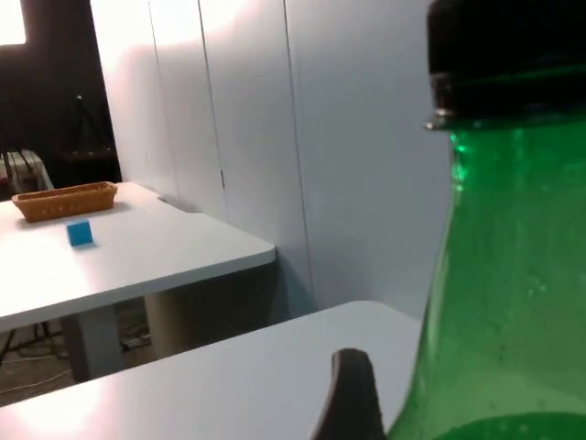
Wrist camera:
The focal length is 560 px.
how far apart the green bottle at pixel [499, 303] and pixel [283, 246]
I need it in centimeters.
The distance is about 96.0 cm.
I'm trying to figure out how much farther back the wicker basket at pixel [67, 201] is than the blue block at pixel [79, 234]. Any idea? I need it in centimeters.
Something like 35.1 cm.
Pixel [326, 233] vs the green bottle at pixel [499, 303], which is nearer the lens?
Should be the green bottle at pixel [499, 303].
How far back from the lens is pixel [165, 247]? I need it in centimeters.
Roughly 120.3 cm.
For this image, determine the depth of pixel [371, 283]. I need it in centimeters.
Roughly 80.6 cm.
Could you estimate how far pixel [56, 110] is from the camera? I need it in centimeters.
The depth is 442.2 cm.
